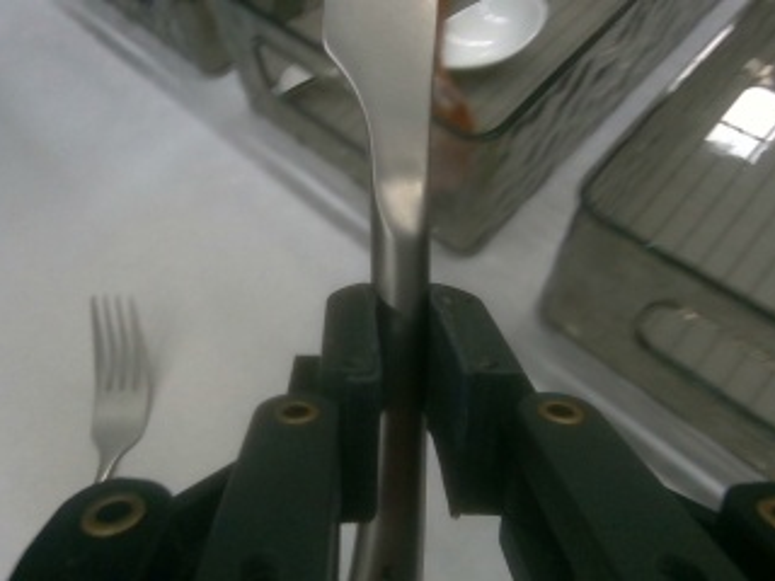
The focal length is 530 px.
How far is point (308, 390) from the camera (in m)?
0.08
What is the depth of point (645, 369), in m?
0.18
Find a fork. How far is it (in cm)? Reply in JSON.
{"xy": [119, 347], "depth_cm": 22.9}
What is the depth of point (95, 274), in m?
0.25
